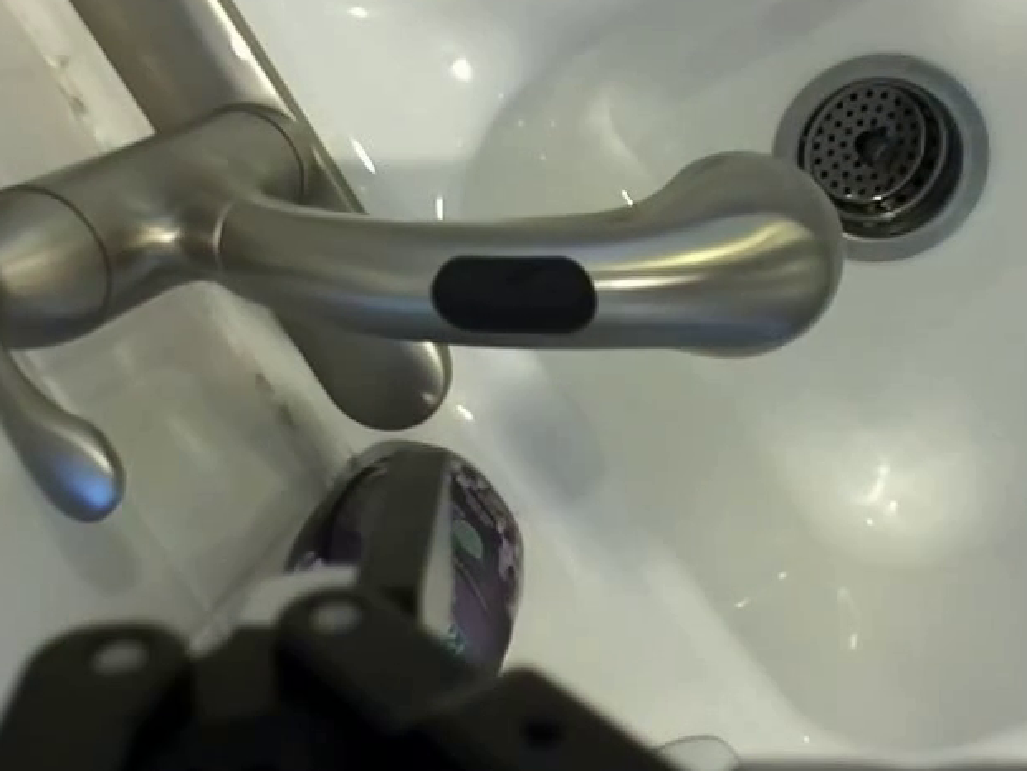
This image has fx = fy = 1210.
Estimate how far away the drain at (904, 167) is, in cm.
66.3
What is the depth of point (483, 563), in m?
0.51
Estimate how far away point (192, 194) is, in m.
0.39
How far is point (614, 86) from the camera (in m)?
0.67
